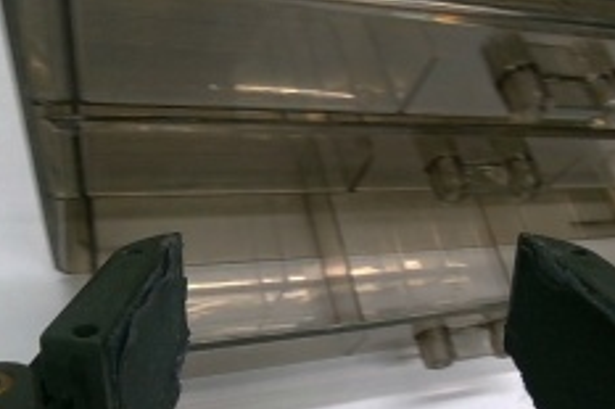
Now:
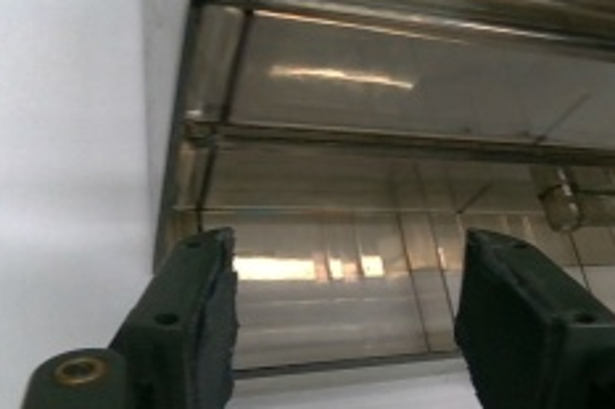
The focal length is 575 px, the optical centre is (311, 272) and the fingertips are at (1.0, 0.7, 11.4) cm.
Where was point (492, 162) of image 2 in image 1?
[369, 135]
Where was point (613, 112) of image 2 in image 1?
[471, 77]
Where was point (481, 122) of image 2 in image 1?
[341, 93]
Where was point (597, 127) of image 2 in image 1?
[457, 94]
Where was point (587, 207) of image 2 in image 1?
[472, 178]
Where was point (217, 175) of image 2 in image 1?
[89, 159]
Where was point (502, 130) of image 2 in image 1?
[364, 100]
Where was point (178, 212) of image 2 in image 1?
[65, 201]
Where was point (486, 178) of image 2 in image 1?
[368, 152]
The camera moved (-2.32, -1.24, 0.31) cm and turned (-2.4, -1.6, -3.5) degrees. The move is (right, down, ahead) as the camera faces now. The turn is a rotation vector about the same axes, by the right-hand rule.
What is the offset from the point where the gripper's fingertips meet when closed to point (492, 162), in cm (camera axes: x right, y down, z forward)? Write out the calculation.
In image 1: (369, 135)
Lens distortion: small
Without the rotation = (369, 135) rotated by (2.4, 1.6, 3.5) degrees = (395, 113)
Shift in x = 395 - 492 = -97 px
Pixels from centre = 395 - 311 = 84 px
Depth = (focal length * move right - pixels from centre * move ahead) / shift = (575 * (-2.32) - 84 * 0.31) / (-97) = (-1334 - 26.04) / (-97) = -1360.04 / (-97) = 14.0 cm
Right of the camera = (x - centre x) * depth / focal length = (492 - 311) * 14.0 / 575 = 4.4 cm
Down from the camera = (y - centre y) * depth / focal length = (162 - 272) * 14.0 / 575 = -2.7 cm
Offset = (right, down, depth) - fingertips = (4.4, -2.7, 14.0) - (1.0, 0.7, 11.4) = (3.4, -3.4, 2.6) cm
Would closing now pinch that exact spot? no
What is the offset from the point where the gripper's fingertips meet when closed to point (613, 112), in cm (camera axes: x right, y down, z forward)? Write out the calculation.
In image 1: (471, 77)
Lens distortion: small
Without the rotation = (471, 77) rotated by (2.4, 1.6, 3.5) degrees = (504, 59)
Shift in x = 504 - 613 = -109 px
Pixels from centre = 504 - 311 = 193 px
Depth = (focal length * move right - pixels from centre * move ahead) / shift = (575 * (-2.32) - 193 * 0.31) / (-109) = (-1334 - 59.83) / (-109) = -1393.83 / (-109) = 12.8 cm
Right of the camera = (x - centre x) * depth / focal length = (613 - 311) * 12.8 / 575 = 6.7 cm
Down from the camera = (y - centre y) * depth / focal length = (112 - 272) * 12.8 / 575 = -3.6 cm
Offset = (right, down, depth) - fingertips = (6.7, -3.6, 12.8) - (1.0, 0.7, 11.4) = (5.7, -4.3, 1.4) cm
Would closing now pinch that exact spot? no
